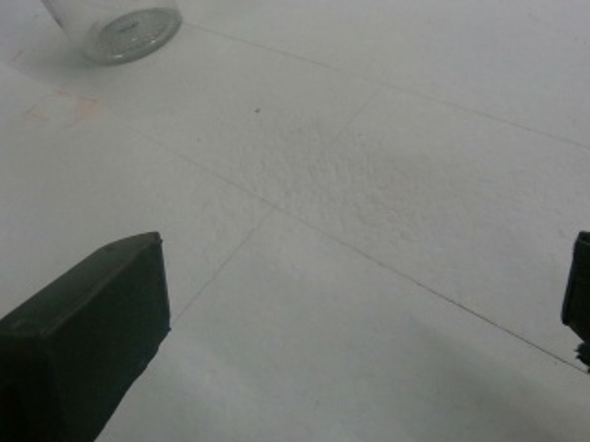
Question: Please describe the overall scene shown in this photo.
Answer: The photo shows a pale, slightly textured surface marked with thin straight lines and a faint orange mark. Part of a clear, transparent container stands near the top left. Dark gripper fingers enter the view from the left and right edges.

Question: What's the distance to the spot at pixel (137, 28) from the camera position in mm? Leave out the unit.
Answer: 290

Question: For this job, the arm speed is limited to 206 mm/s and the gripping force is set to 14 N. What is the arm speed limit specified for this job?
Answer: 206 mm/s

Question: Find the depth of the jar @ (113, 26). [mm] Leave out the unit.
Answer: 286

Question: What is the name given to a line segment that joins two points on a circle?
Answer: A line segment that joins two points on a circle is called a chord.

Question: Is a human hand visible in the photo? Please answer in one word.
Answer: No

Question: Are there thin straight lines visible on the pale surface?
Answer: Yes, several thin straight lines run across the pale surface.

